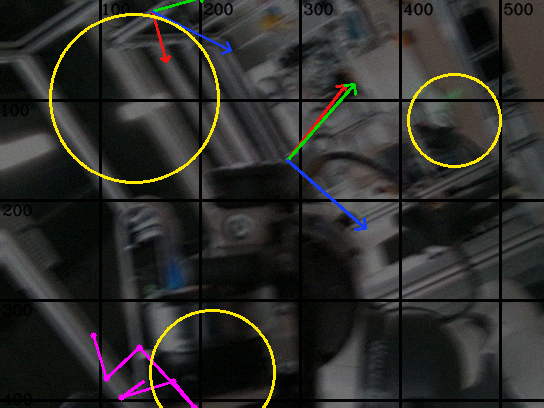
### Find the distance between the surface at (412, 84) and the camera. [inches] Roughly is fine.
108 inches

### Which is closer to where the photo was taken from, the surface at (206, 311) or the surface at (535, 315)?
The surface at (206, 311)

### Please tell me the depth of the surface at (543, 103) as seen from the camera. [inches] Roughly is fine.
50 inches

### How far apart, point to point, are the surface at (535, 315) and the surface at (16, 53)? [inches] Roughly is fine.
55 inches

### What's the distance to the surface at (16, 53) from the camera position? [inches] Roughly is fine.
56 inches

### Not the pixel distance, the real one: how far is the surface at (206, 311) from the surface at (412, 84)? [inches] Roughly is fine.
110 inches

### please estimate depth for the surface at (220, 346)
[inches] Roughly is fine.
5 inches

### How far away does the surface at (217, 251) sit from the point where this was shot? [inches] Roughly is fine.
6 inches

